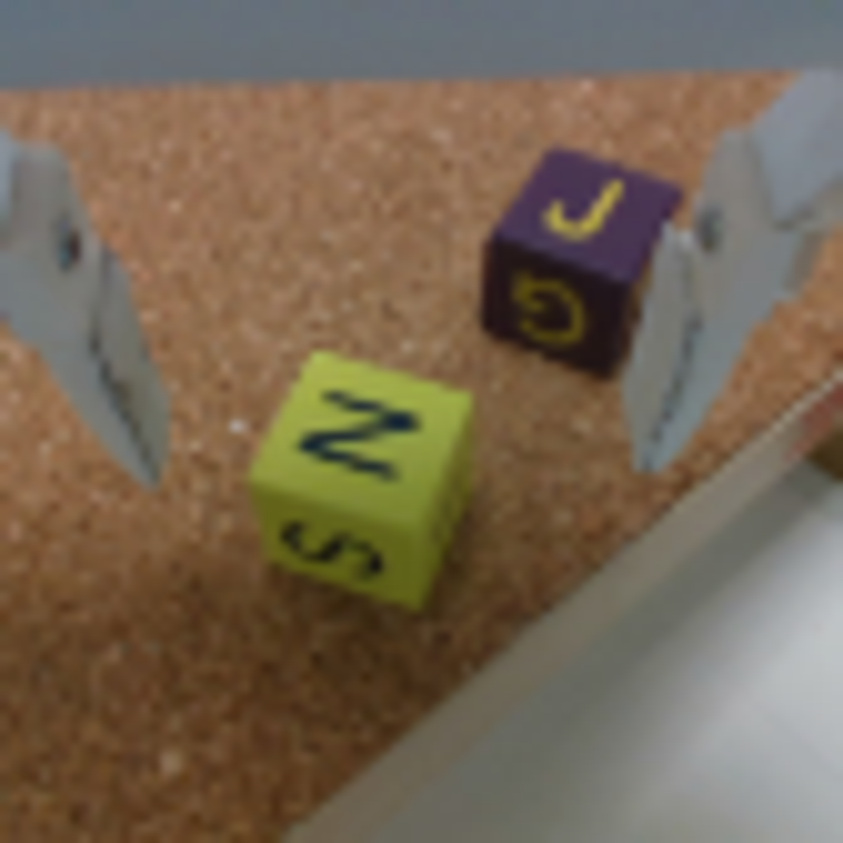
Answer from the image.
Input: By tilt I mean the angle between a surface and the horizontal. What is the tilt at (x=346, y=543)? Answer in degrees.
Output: 90°.
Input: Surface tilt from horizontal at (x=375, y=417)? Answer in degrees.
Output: 2°.
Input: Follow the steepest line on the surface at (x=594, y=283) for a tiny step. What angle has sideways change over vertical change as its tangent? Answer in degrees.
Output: 2°.
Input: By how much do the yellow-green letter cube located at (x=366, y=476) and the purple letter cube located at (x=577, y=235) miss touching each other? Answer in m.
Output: 0.044 m.
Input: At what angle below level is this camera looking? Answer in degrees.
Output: 52°.
